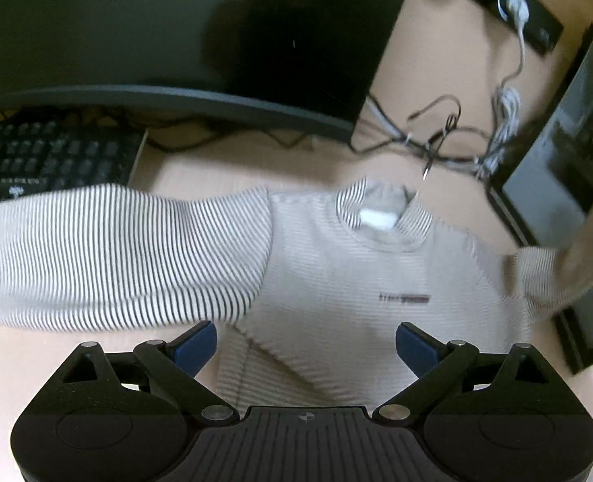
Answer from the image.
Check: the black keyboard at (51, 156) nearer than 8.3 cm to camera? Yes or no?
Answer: no
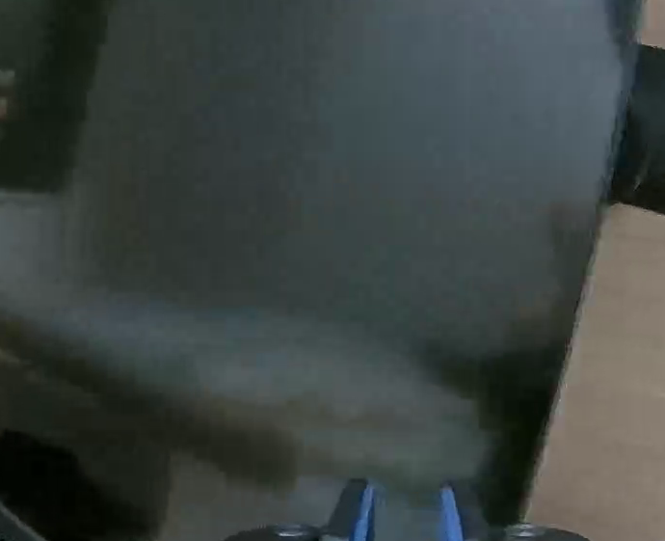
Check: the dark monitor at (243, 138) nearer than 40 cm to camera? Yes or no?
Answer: yes
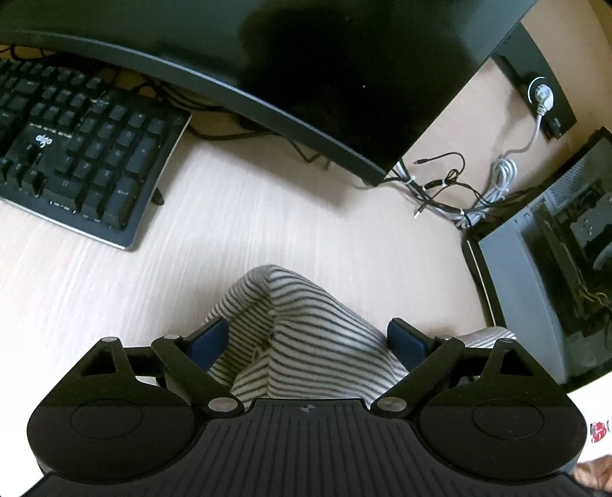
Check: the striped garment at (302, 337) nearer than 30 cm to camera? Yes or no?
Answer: yes
